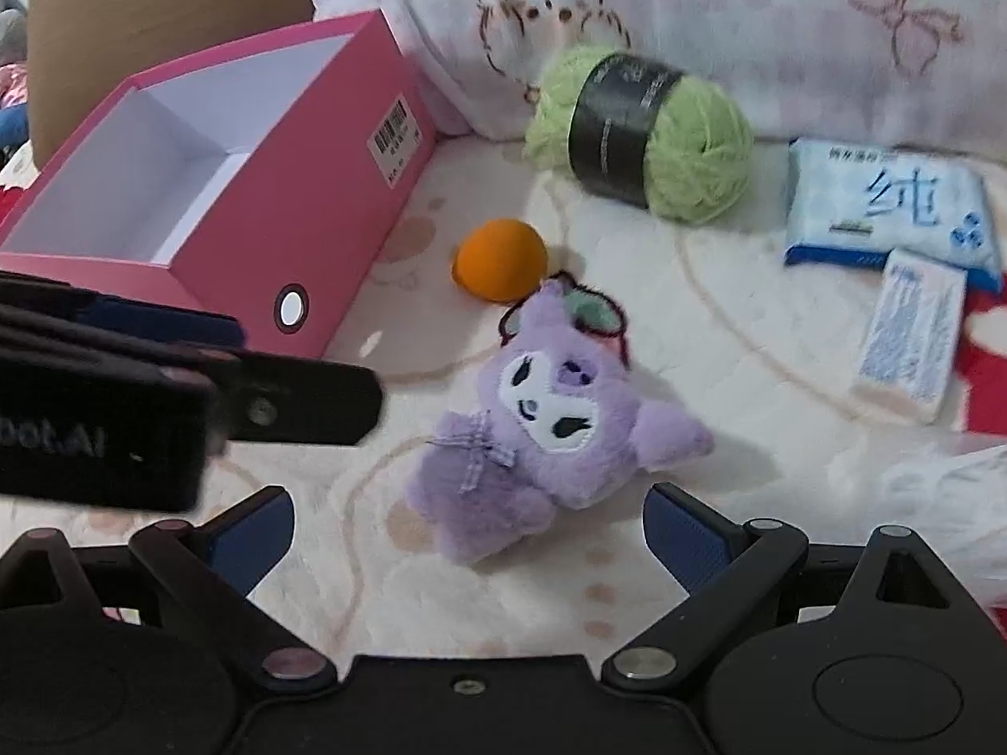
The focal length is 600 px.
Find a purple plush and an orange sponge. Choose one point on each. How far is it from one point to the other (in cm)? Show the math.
Purple plush: at (562, 430), depth ≈ 21.2 cm
Orange sponge: at (501, 261), depth ≈ 28.0 cm
Gap in the image plane ≈ 7.4 cm
Depth gap = 28.0 - 21.2 = 6.8 cm
Total distance = √(gap in the image plane² + depth gap²) = √(7.4² + 6.8²) = 10.0 cm
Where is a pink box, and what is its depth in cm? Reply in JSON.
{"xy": [244, 178], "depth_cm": 24.3}
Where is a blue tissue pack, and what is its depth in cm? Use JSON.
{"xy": [863, 203], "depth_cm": 24.1}
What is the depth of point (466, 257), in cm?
29.0
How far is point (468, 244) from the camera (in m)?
0.291
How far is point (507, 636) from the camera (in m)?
0.204
